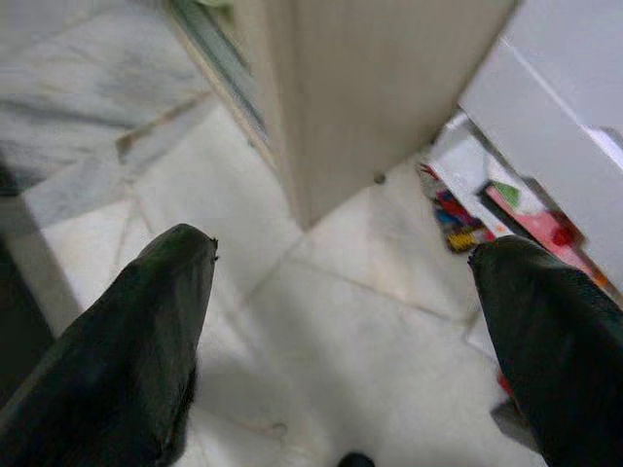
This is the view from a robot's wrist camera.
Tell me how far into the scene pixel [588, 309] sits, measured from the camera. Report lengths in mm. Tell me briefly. The camera is separated from pixel [588, 309] by 65 mm.
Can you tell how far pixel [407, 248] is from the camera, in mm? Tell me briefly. Seen from the camera, pixel [407, 248] lies at a depth of 695 mm.
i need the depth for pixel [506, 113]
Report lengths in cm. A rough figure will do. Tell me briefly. From the viewpoint of this photo, pixel [506, 113] is 46 cm away.
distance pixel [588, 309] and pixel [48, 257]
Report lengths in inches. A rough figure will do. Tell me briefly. A string stretched from pixel [588, 309] to pixel [48, 257] would measure 33 in.
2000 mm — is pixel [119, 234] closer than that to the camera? yes
